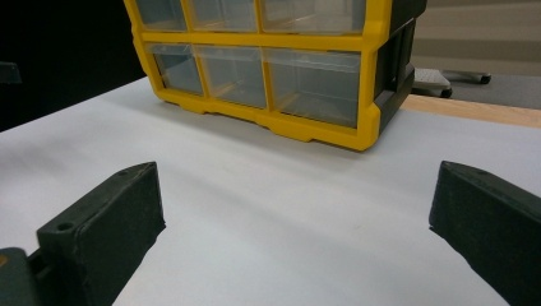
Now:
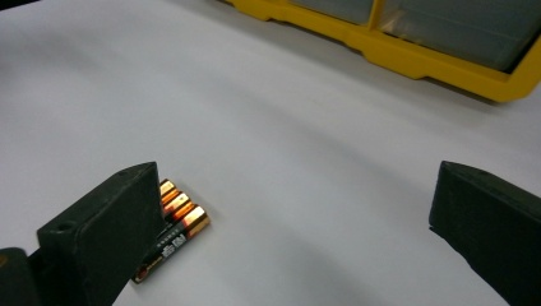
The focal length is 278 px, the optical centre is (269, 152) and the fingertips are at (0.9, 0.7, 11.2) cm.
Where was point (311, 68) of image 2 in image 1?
[230, 145]
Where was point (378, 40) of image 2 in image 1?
[275, 118]
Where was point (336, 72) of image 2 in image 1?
[248, 145]
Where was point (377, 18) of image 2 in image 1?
[271, 102]
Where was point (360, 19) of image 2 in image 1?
[262, 105]
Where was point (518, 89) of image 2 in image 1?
[365, 139]
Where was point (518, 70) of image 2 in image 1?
[358, 125]
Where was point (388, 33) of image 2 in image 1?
[283, 112]
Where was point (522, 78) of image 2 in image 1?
[363, 131]
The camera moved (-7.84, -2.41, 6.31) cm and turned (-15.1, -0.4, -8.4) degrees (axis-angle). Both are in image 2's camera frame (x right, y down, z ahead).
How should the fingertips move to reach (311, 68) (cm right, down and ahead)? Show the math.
Same point in image 1: (230, 145)
Lens distortion: small
With the camera's turn undone = (230, 145) rotated by (15.1, 0.4, 8.4) degrees = (237, 64)
Disparity in x = 237 − 311 = -74 px
Pixels from centre = 237 − 269 = -32 px
Depth = (focal length × move right − pixels from centre × move ahead) ÷ disparity = (278 × (-7.84) − (-32) × 6.31) ÷ (-74) = (-2179.52 − (-201.92)) ÷ (-74) = -1977.6 ÷ (-74) = 26.7 cm
Right of the camera = (x − centre x) × depth ÷ focal length = (311 − 269) × 26.7 ÷ 278 = 4.0 cm
Down from the camera = (y − centre y) × depth ÷ focal length = (68 − 152) × 26.7 ÷ 278 = -8.1 cm
From the fingertips = (right, down, depth) − fingertips = (4.0, -8.1, 26.7) − (0.9, 0.7, 11.2) = (3.1, -8.8, 15.5) cm
Would the fingertips close on that exact spot? no
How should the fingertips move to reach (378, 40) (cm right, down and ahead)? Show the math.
Same point in image 1: (275, 118)
Lens distortion: small
With the camera's turn undone = (275, 118) rotated by (15.1, 0.4, 8.4) degrees = (288, 41)
Disparity in x = 288 − 378 = -90 px
Pixels from centre = 288 − 269 = 19 px
Depth = (focal length × move right − pixels from centre × move ahead) ÷ disparity = (278 × (-7.84) − 19 × 6.31) ÷ (-90) = (-2179.52 − 119.89) ÷ (-90) = -2299.41 ÷ (-90) = 25.5 cm
Right of the camera ≈ 10.0 cm
Down from the camera ≈ -10.5 cm
From the fingertips = (right, down, depth) − fingertips = (10.0, -10.5, 25.5) − (0.9, 0.7, 11.2) = (9.1, -11.2, 14.3) cm
Would the fingertips close on that exact spot? no
